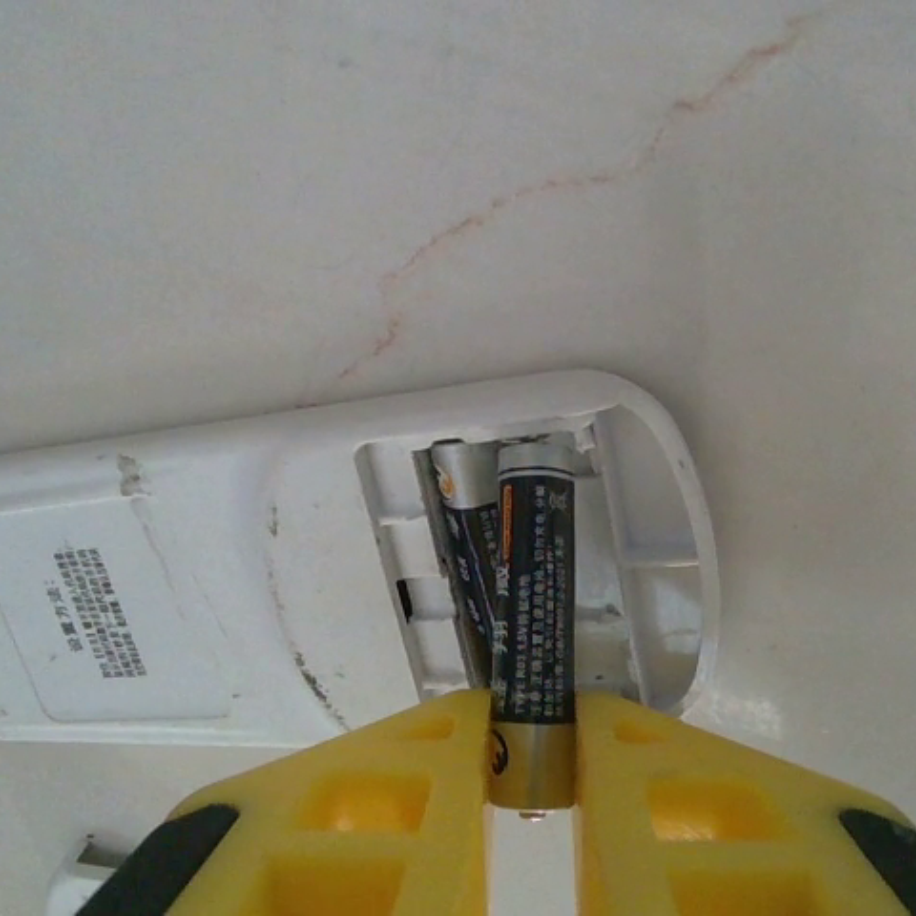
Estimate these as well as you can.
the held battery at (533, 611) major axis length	4.3 cm.
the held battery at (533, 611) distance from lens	8.9 cm.
